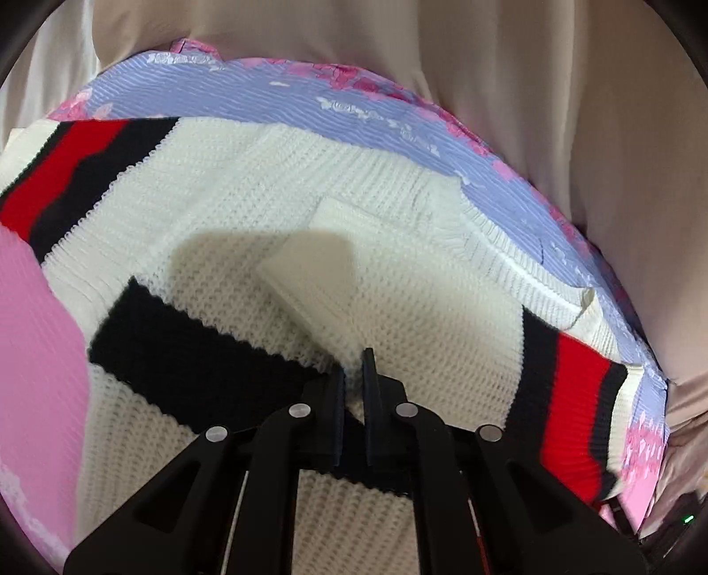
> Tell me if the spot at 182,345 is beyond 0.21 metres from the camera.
no
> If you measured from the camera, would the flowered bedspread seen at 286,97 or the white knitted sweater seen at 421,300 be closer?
the white knitted sweater
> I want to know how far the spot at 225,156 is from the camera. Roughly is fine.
0.14 metres
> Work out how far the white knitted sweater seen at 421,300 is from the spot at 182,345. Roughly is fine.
0.12 metres
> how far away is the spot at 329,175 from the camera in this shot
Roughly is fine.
0.16 metres
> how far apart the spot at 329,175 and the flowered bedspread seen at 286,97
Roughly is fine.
0.12 metres
